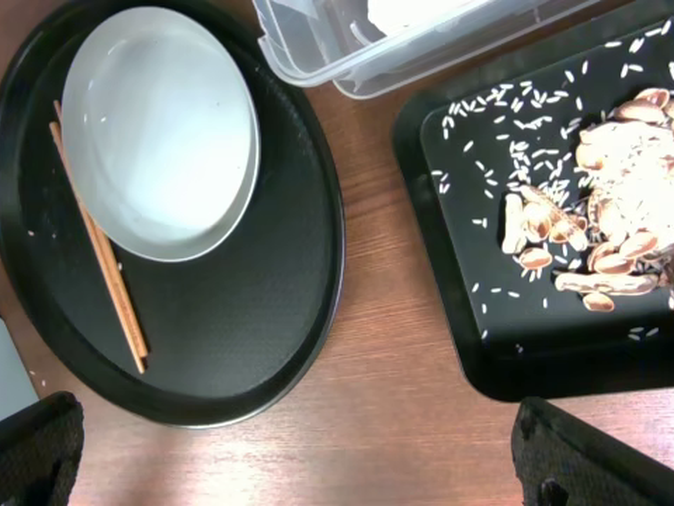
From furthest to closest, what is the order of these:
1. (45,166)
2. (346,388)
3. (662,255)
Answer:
(45,166), (346,388), (662,255)

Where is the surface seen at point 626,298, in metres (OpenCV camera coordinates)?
(0.166, 0.026, 0.278)

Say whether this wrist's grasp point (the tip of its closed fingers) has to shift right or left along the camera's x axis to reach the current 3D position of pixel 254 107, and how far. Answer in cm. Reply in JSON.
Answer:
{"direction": "left", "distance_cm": 5.0}

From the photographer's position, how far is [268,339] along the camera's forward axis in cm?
36.6

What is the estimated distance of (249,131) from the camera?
326 mm

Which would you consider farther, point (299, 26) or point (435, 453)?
point (435, 453)

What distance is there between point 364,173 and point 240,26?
0.417ft

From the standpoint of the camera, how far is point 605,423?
302 millimetres

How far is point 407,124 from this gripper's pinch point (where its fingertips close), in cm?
22.1

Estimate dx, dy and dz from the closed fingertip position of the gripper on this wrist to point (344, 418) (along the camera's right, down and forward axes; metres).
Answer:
(0.014, 0.097, 0.270)

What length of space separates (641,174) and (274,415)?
1.016ft

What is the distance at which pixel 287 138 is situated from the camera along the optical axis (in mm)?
318

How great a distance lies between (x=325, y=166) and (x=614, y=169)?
166 mm

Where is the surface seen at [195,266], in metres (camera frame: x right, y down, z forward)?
(-0.118, 0.011, 0.372)

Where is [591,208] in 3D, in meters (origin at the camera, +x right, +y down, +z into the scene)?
(0.142, -0.025, 0.269)

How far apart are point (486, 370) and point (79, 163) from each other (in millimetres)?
361

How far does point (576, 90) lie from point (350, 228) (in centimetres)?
15.5

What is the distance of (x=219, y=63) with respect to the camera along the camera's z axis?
0.320 meters

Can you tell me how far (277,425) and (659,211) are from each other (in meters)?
0.309

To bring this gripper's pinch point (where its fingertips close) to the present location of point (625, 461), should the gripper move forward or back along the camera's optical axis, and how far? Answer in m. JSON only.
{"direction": "back", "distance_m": 0.024}

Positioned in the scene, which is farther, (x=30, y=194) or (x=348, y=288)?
(x=30, y=194)

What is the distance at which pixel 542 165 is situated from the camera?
0.274 m

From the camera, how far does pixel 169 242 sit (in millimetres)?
372

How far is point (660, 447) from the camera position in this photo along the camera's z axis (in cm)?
29.5

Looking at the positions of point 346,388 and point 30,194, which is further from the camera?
point 30,194

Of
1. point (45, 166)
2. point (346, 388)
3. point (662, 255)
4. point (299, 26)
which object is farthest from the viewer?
point (45, 166)

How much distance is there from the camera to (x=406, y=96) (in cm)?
29.1
